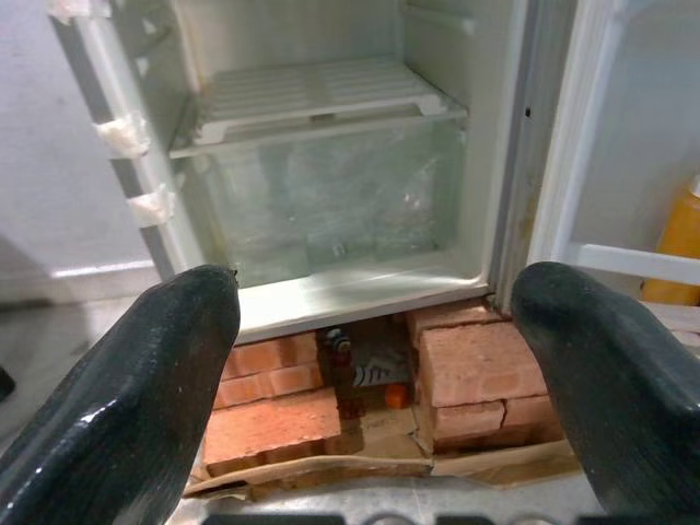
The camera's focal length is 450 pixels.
- Estimate the distance that separates the spot at pixel (x=418, y=491) and the bricks located at (x=313, y=420). [cm] Leave out the unit.
= 18.3
- Estimate the distance that separates the spot at pixel (x=633, y=411) and the spot at pixel (x=489, y=117). [cm] Leave out the unit.
= 51.2
- Estimate the distance that separates the spot at pixel (x=33, y=343) and the spot at pixel (x=346, y=464). [cm] Leave out the unit.
= 72.5
- Estimate the distance that separates the spot at pixel (x=474, y=435) and the spot at pixel (x=441, y=231). [cm] Leave out the unit.
= 29.9
- What's the camera depth reading for the bricks located at (x=313, y=420)? [cm] Leave out the unit.
= 67.2
- am i right that the spot at pixel (x=474, y=435) is further from camera than the spot at pixel (x=633, y=411)
= Yes.
- From where the camera stands, is the spot at pixel (x=441, y=231) or the spot at pixel (x=33, y=343) closer?
= spot at pixel (x=441, y=231)
- Relative to the camera, is the spot at pixel (x=418, y=491) farther off than the spot at pixel (x=489, y=117)?
= Yes.
